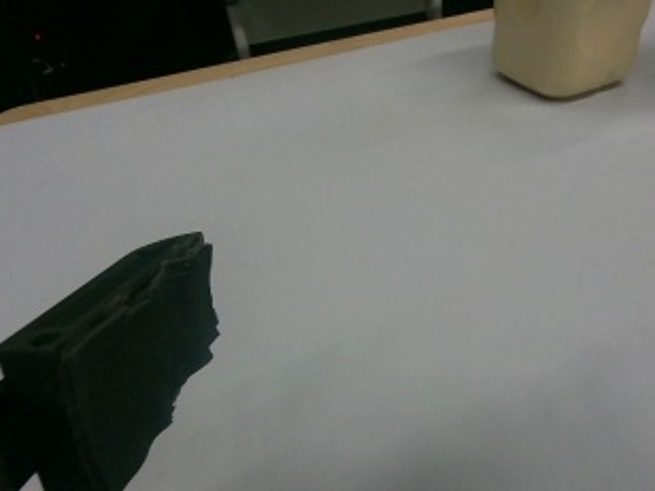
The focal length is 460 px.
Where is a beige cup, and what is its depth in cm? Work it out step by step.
Pixel: (568, 22)
Edge pixels: (494, 39), (639, 39)
Apparent size = 639 - 494 = 145 px
Real size ≈ 9.7 cm
Depth = focal length × real size / apparent size = 460 × 9.7 / 145 = 30.8 cm
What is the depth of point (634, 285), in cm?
19.2
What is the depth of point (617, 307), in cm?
18.4
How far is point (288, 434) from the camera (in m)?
0.152
